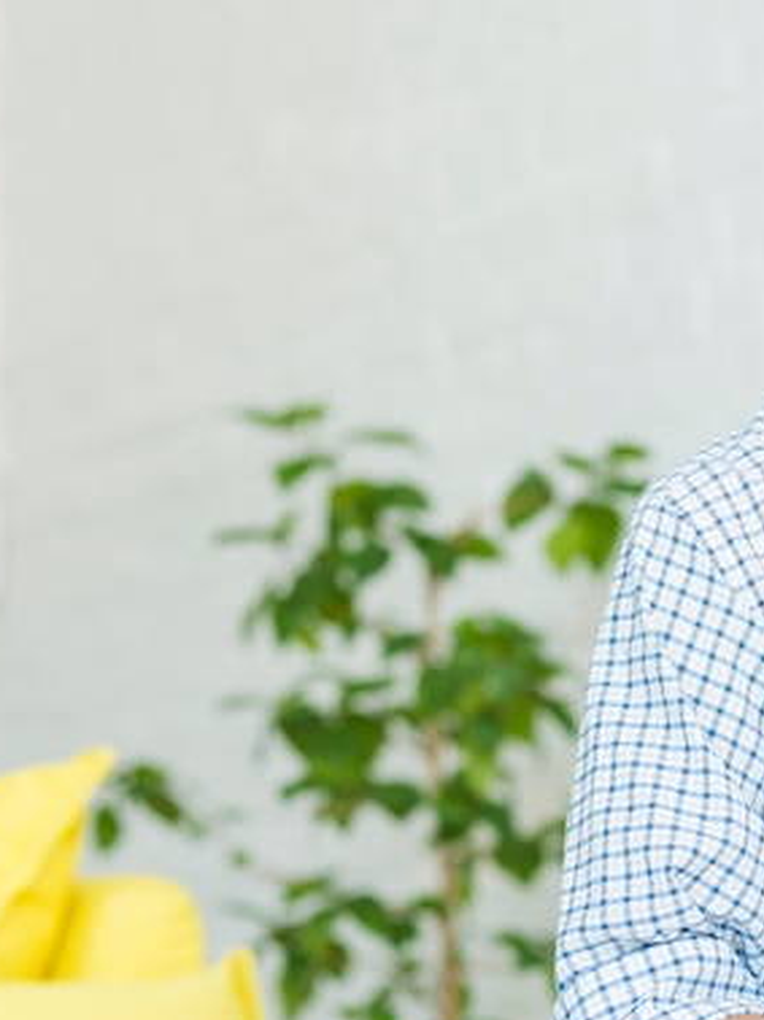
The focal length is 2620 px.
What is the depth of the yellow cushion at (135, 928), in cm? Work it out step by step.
Opposite edges: (58, 942), (204, 942)
True size ~ 12.5 cm
Size in pixels = 204 - 58 = 146 px
Depth = focal length * true size / size in pixels = 2620 * 12.5 / 146 = 224.3 cm
